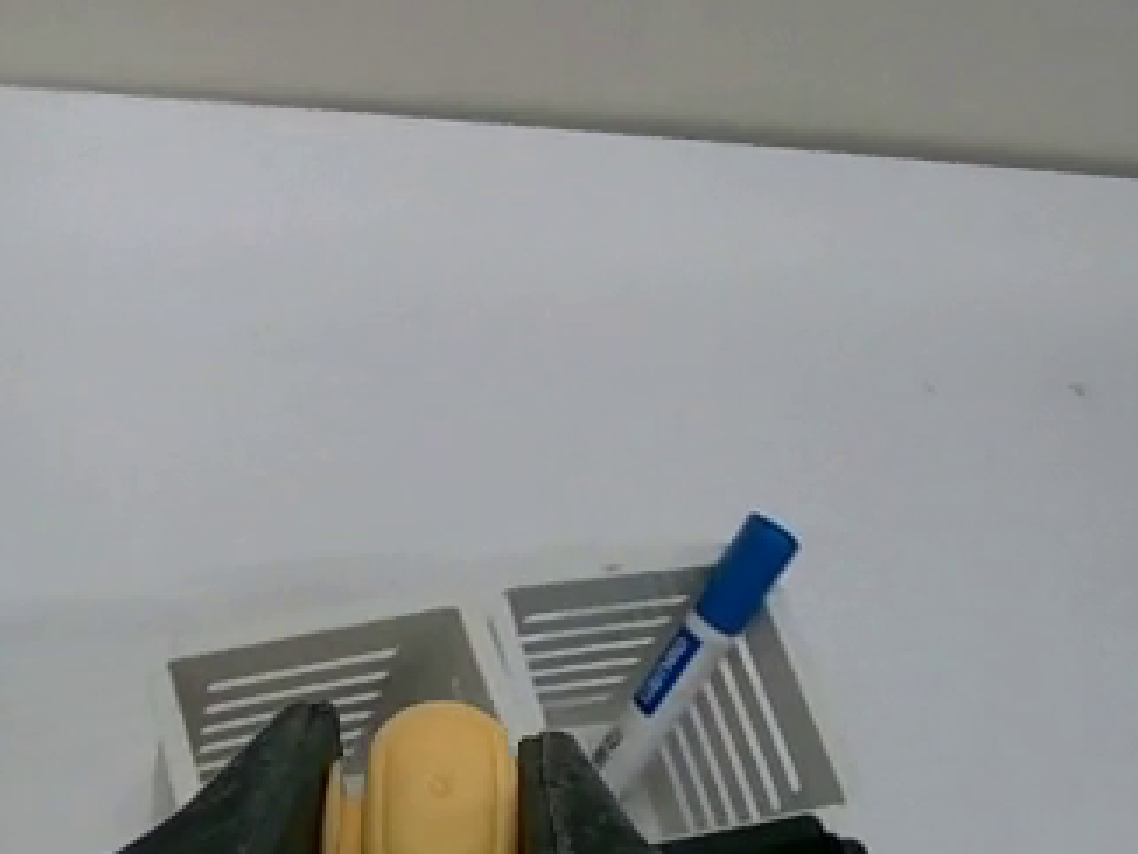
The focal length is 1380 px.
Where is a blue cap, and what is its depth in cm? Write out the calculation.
Position in the image: (733, 596)
Endpoints: (715, 623), (776, 525)
Apparent span = √((776 - 715)² + (623 - 525)²) = 115 px
Physical span ≈ 3.1 cm
Distance = focal length × physical span / apparent span = 1380 × 3.1 / 115 = 37.2 cm
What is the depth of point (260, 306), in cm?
52.6
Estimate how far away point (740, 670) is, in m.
0.393
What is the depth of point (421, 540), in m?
0.490
